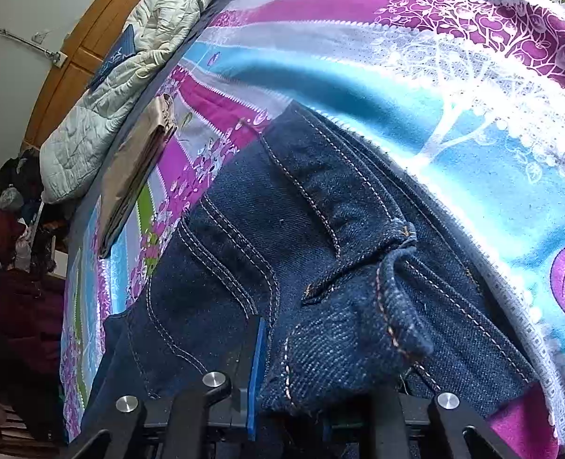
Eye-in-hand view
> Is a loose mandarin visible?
no
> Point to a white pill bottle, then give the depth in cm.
I can't tell, because I don't see any white pill bottle.
> At which pixel can you see the folded tan garment, and how far away, in cm?
(x=135, y=173), 50.6 centimeters
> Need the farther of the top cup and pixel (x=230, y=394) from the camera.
I can't spot any top cup.
> At which pixel can you see a pale quilt, and how far away, in cm?
(x=121, y=103), 102.6 centimeters
